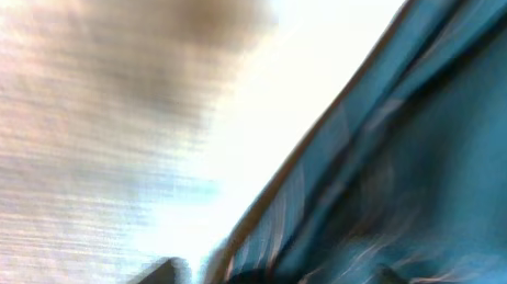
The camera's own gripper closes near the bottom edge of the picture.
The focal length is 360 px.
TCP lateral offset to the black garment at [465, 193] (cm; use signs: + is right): +8
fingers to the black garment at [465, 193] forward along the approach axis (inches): 2
